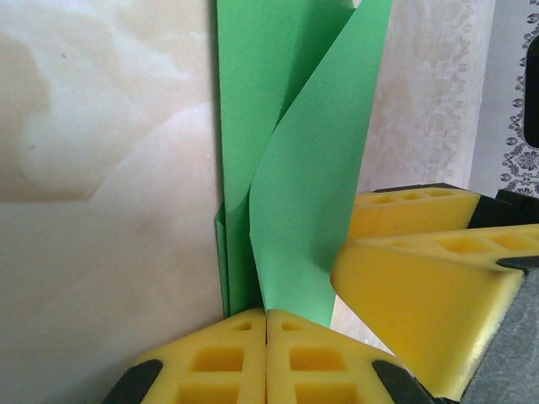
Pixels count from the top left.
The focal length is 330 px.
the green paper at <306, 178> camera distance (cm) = 9.4
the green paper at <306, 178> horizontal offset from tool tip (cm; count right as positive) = 1.1
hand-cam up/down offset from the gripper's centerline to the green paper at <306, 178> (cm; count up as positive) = 3.7
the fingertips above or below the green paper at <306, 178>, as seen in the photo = below
